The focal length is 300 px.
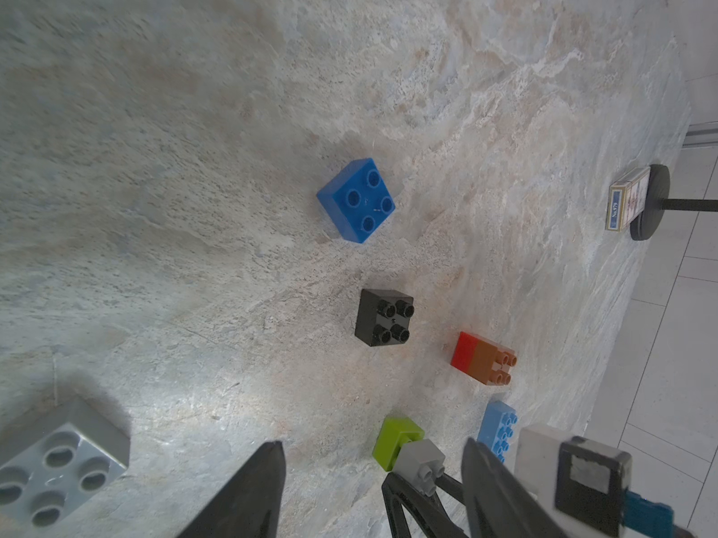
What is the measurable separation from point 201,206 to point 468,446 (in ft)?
0.45

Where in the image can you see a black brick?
(385, 317)

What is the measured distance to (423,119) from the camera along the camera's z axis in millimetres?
198

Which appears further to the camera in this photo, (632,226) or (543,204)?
(632,226)

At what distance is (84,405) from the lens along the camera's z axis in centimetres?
12.6

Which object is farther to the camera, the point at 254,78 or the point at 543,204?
the point at 543,204

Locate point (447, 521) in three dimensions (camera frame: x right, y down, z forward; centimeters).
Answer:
(5.9, 15.6, 18.8)

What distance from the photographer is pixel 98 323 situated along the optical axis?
0.13 m

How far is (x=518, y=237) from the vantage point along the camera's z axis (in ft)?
0.95

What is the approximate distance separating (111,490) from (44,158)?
13.4cm

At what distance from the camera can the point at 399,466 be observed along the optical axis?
21.9 centimetres

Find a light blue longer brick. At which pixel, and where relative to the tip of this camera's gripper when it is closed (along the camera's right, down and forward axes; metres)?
[496, 428], offset (0.144, 0.107, 0.217)

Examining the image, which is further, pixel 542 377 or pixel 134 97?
pixel 542 377

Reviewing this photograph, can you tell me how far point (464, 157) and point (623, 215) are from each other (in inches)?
12.77

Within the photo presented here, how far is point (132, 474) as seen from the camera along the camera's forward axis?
0.14 m

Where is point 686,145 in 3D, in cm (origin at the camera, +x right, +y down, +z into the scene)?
(65.2, -22.9, 57.5)

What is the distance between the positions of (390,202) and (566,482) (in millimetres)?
170

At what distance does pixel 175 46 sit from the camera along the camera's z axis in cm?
12.4

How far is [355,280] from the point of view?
192 mm
